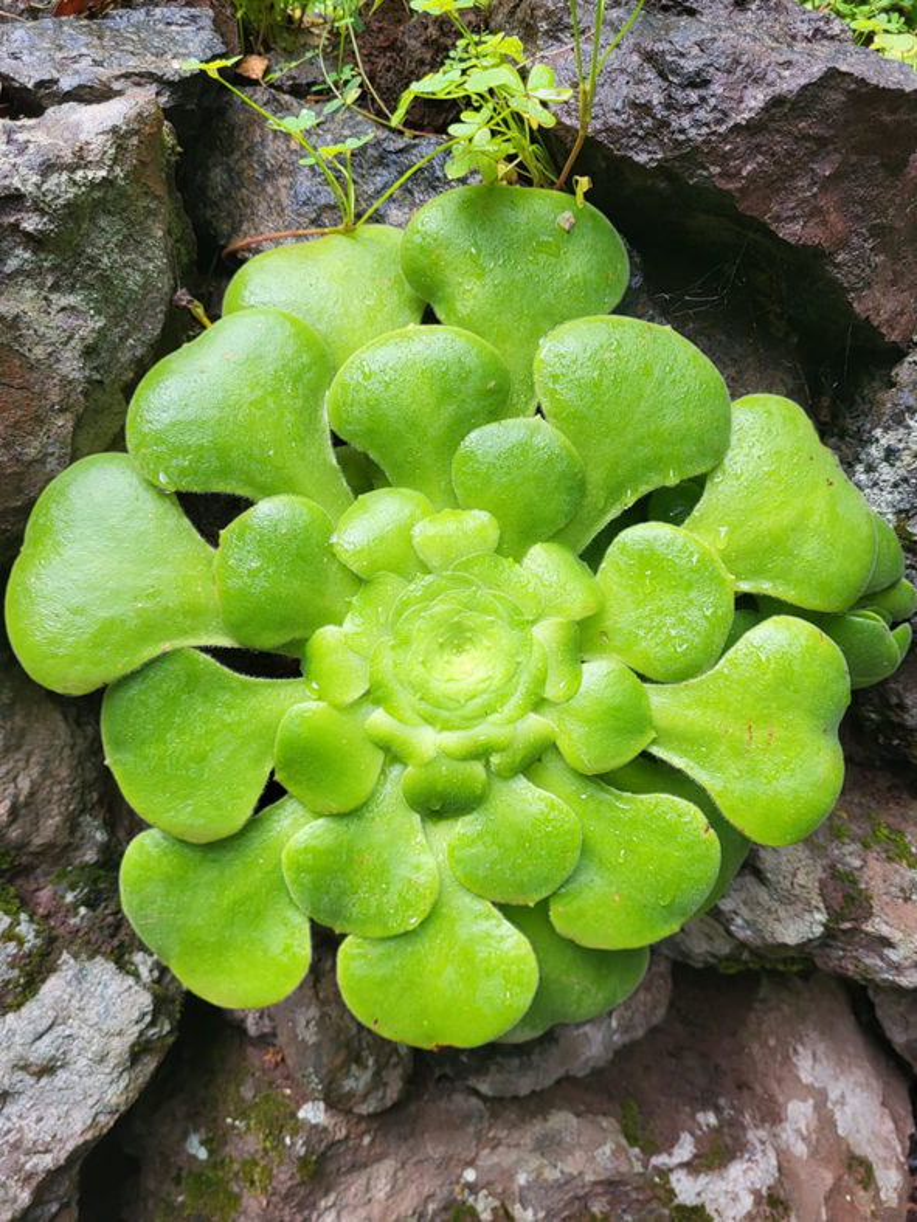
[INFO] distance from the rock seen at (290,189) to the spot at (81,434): 6 inches
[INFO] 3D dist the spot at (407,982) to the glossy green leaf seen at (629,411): 9 inches
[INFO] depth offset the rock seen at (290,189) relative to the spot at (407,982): 4 inches
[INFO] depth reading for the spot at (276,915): 16 inches
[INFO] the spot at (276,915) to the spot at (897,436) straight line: 12 inches
